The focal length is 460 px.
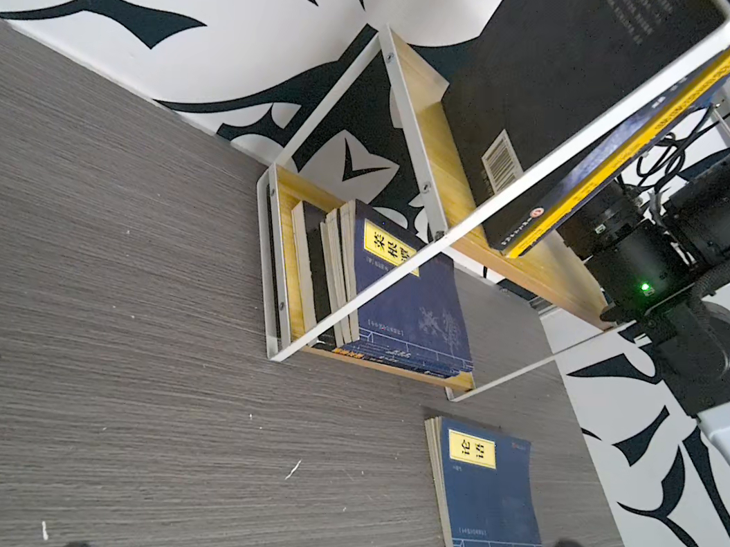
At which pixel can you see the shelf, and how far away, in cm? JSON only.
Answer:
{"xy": [278, 270], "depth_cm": 43.5}

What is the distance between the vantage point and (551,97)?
1.002ft

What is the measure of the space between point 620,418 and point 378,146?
66.9cm

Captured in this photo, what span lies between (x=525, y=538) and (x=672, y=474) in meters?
0.41

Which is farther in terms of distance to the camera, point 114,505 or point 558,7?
point 558,7

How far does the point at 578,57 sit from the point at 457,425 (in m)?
0.38

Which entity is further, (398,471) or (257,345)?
(398,471)

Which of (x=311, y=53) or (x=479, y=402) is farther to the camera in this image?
(x=479, y=402)

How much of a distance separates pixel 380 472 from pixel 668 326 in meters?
0.27

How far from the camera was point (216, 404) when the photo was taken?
355mm

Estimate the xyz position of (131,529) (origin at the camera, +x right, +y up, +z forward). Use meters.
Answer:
(-0.147, -0.151, 0.268)

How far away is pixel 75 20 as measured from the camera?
1.374ft

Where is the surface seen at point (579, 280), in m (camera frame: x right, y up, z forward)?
(0.202, -0.008, 0.469)

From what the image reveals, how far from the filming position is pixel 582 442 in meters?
0.85

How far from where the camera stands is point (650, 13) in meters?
0.26

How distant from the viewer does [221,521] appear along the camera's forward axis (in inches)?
12.33

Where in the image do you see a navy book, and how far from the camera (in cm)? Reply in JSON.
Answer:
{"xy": [488, 484], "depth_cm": 55.3}

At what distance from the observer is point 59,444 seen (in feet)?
0.86

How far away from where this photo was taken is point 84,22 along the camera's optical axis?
0.42m
